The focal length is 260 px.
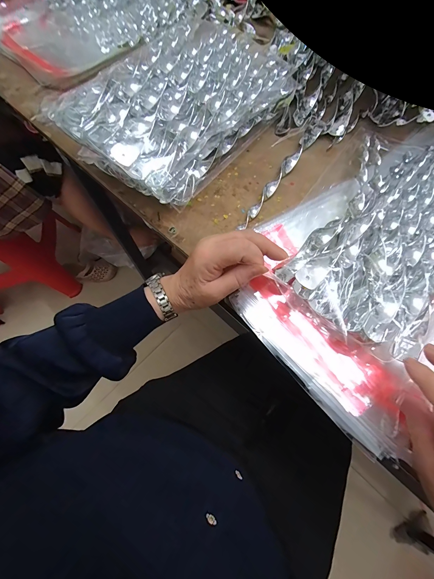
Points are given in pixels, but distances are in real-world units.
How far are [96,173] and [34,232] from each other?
0.60 m

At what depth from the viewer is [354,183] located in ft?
1.17

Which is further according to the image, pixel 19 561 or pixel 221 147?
pixel 221 147

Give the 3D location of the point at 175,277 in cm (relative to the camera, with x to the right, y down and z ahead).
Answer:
(-4.9, -1.3, 30.7)

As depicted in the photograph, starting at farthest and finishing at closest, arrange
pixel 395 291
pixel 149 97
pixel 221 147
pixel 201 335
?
1. pixel 201 335
2. pixel 221 147
3. pixel 149 97
4. pixel 395 291

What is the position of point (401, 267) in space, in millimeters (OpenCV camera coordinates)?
(201, -24, 288)

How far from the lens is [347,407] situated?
27.0 cm

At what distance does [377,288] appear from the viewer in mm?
282

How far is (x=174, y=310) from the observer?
31.1 cm

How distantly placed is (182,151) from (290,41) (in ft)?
1.17

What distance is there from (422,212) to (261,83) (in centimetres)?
27.7

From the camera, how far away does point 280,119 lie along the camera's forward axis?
0.45 meters

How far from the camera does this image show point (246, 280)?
272 millimetres

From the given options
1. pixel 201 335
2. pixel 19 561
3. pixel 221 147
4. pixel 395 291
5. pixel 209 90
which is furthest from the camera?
pixel 201 335

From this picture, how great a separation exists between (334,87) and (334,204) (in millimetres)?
283

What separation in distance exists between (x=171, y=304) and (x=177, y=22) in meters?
0.62

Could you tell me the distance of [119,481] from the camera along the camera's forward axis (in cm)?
25.6

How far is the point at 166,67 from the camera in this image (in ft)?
1.13

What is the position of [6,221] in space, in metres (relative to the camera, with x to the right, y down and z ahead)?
(-0.540, -0.174, 0.677)

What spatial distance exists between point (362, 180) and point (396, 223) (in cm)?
7.9

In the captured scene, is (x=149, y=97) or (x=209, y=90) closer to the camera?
(x=149, y=97)

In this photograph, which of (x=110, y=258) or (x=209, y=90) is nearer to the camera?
(x=209, y=90)

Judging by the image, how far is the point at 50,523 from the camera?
0.22 metres
